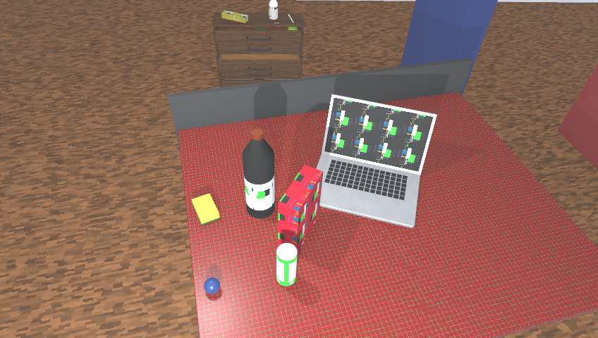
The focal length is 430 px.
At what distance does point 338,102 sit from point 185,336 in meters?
1.233

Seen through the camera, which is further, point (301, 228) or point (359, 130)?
point (359, 130)

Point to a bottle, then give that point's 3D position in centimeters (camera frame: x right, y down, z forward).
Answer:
[259,176], at (-11.0, 2.0, 117.5)

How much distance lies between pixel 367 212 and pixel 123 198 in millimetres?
1619

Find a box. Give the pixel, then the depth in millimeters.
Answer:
(300,207), 1088 millimeters

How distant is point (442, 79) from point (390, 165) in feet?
1.747

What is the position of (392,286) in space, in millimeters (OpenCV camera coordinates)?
(255, 320, 1163)

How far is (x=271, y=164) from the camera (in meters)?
1.169

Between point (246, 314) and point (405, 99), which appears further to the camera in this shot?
point (405, 99)

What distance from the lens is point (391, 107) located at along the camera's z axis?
1.396 meters

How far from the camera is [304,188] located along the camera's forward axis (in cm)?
113.4

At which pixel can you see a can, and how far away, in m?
(286,264), 1.071 m

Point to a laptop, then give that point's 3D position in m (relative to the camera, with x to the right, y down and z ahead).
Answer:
(374,159), at (0.259, -0.033, 1.469)

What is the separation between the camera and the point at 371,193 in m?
1.381

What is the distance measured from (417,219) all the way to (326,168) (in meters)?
0.342

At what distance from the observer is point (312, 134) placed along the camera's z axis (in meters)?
1.594

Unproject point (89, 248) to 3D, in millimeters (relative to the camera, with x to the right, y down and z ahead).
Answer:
(-1069, 404, 2173)

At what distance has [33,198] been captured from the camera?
2.386 metres

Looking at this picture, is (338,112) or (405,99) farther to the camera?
(405,99)

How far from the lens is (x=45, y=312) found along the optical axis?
192.9cm

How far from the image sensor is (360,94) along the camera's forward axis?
1691 mm
